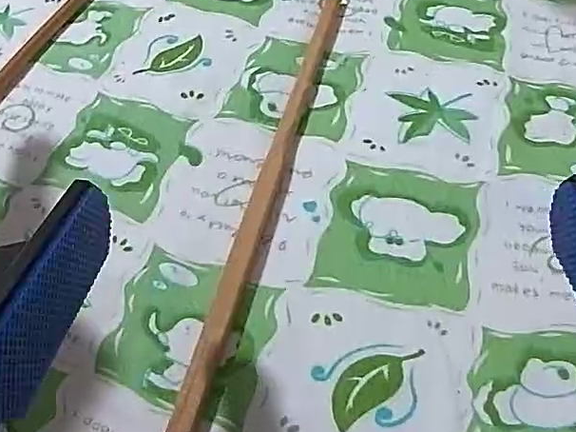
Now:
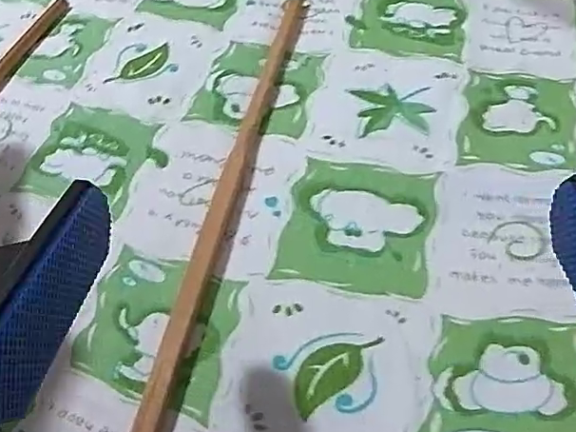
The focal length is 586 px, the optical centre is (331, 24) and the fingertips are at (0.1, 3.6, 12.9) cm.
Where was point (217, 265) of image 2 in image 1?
[253, 270]
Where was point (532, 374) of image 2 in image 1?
[571, 389]
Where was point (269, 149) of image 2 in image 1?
[307, 151]
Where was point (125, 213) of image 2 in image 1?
[156, 212]
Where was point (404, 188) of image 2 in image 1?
[445, 197]
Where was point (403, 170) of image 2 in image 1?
[444, 178]
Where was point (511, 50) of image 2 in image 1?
[551, 60]
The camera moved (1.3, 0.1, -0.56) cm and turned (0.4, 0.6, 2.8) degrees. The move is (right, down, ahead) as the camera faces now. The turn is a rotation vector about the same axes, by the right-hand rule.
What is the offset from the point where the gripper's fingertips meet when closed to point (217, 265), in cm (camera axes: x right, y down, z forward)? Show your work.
Match in image 1: (253, 270)
Lens distortion: too large to triangulate
Estimated depth ≈ 15.7 cm
Right of the camera ≈ -3.3 cm
Down from the camera ≈ 7.0 cm
From the fingertips = (right, down, depth) - fingertips = (-3.3, 7.0, 15.7) - (0.1, 3.6, 12.9) = (-3.4, 3.4, 2.8) cm
Between the fingers? no
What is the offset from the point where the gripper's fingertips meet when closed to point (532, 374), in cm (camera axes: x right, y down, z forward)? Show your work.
Match in image 1: (571, 389)
Lens distortion: too large to triangulate
Estimated depth ≈ 12.7 cm
Right of the camera ≈ 5.3 cm
Down from the camera ≈ 9.2 cm
From the fingertips = (right, down, depth) - fingertips = (5.3, 9.2, 12.7) - (0.1, 3.6, 12.9) = (5.2, 5.6, -0.2) cm
Between the fingers? no
